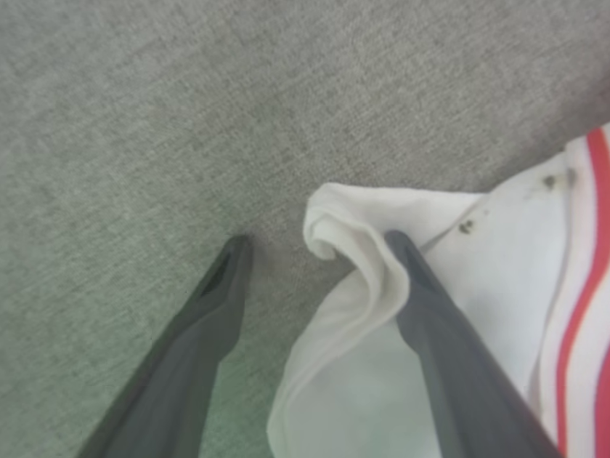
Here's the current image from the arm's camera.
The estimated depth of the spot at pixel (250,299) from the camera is 4 inches.
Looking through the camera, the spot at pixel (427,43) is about 3 inches away.
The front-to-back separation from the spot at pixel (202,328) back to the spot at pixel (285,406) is 1 inch.
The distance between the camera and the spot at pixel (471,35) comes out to 3 inches.
